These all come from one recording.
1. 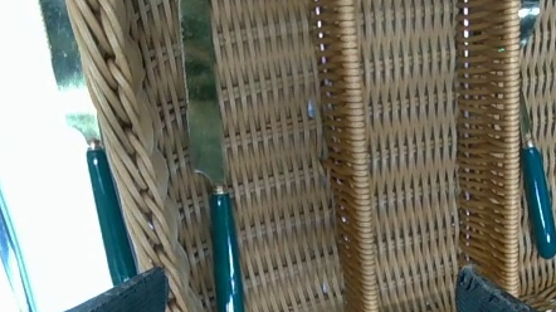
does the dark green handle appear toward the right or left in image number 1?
Right.
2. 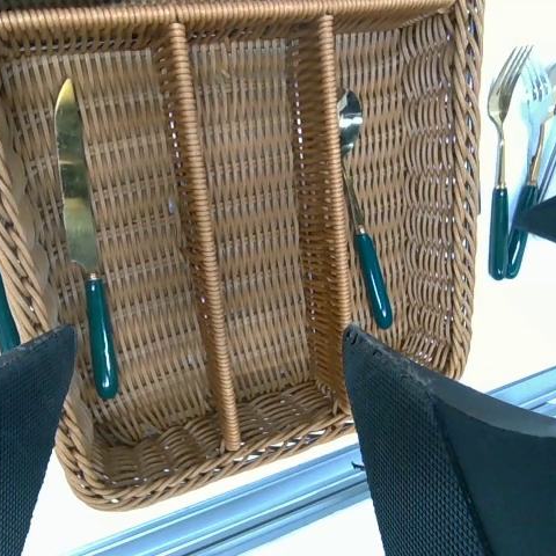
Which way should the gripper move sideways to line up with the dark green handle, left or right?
Right.
